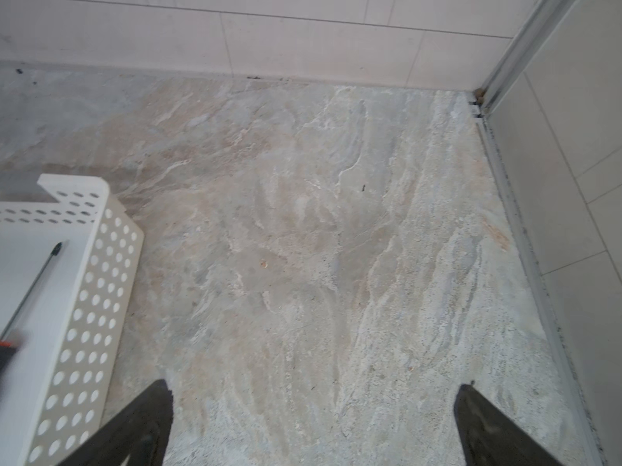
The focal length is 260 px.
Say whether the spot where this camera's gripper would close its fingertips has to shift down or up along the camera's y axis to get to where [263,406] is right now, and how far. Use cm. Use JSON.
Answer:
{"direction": "down", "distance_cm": 10.7}

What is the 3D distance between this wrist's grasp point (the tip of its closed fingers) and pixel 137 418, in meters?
0.057

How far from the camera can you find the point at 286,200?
35.3 cm

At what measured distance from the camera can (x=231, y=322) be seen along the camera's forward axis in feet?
0.953

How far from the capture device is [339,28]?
404mm

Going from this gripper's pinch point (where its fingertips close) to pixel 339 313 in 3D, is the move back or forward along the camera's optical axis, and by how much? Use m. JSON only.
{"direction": "forward", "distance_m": 0.202}

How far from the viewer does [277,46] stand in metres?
0.429

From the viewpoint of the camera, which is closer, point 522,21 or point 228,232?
point 228,232

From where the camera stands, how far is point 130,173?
0.367 metres

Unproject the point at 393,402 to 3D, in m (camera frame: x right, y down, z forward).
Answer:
(0.086, 0.163, 0.260)

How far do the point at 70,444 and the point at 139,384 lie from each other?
0.059 metres

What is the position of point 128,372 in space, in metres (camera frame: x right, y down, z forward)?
(-0.182, 0.131, 0.270)

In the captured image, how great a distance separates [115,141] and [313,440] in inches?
17.15

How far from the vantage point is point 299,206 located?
13.80 inches

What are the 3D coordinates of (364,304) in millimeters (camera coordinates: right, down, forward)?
(63, 78, 299)

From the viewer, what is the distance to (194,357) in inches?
10.90

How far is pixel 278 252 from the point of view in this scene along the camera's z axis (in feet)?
1.063

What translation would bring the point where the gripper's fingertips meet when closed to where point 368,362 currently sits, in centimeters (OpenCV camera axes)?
(5.6, 7.7, 18.2)

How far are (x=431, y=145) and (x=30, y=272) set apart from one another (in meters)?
0.535

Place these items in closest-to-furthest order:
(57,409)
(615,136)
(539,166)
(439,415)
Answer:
(57,409), (439,415), (615,136), (539,166)

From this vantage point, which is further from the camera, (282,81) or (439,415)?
(282,81)

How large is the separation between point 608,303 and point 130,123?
0.663 m

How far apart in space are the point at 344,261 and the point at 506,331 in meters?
0.203

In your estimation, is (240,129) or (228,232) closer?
(228,232)

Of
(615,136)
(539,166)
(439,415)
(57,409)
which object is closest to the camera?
(57,409)

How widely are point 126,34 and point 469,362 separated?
62.9 cm

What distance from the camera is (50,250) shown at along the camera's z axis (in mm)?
320
